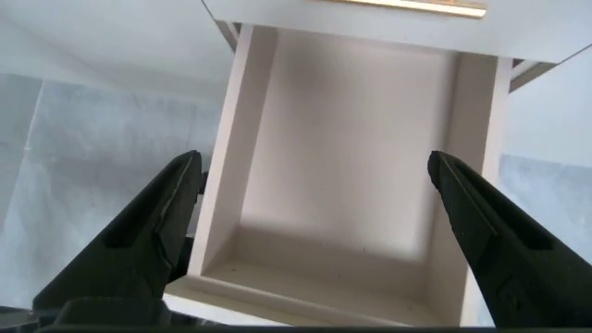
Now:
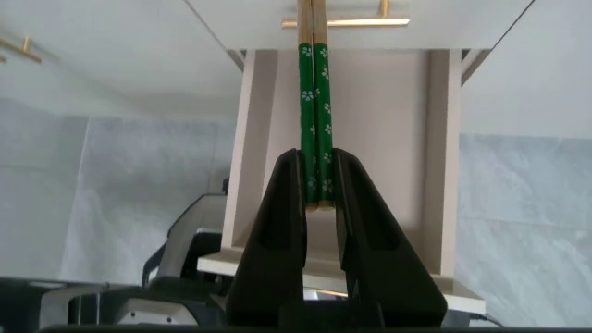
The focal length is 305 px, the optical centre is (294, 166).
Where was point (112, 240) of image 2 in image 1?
[62, 226]
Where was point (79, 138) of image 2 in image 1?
[28, 103]
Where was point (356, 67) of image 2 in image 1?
[370, 61]
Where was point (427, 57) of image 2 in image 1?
[456, 62]
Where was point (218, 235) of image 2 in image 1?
[186, 238]
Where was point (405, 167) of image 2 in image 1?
[415, 188]
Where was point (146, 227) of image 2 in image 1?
[104, 214]
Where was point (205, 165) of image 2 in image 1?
[178, 150]
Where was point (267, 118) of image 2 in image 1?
[258, 112]
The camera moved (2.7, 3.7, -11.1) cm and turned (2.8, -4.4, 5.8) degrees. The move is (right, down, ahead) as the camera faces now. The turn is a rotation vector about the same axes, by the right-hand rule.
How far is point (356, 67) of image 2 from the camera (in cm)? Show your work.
Same point in image 1: (370, 61)
Lens distortion: small
Corrected for the turn = (370, 61) rotated by (-2.8, 4.4, -5.8) degrees = (383, 67)
Shift in x = 383 − 356 = 27 px
Pixels from centre = 383 − 294 = 89 px
Depth = (focal length × move right − pixels from centre × move ahead) / shift = (305 × 2.7 − 89 × (-11.1)) / 27 = (823.5 − (-987.9)) / 27 = 1811.4 / 27 = 67.1 cm
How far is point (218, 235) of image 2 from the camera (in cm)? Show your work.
Same point in image 1: (186, 238)
Lens distortion: small
Corrected for the turn = (186, 238) rotated by (-2.8, 4.4, -5.8) degrees = (219, 261)
Shift in y = 261 − 235 = 26 px
Pixels from centre = 261 − 166 = 95 px
Depth = (focal length × move down − pixels from centre × move ahead) / shift = (305 × 3.7 − 95 × (-11.1)) / 26 = (1128.5 − (-1054.5)) / 26 = 2183 / 26 = 84.0 cm
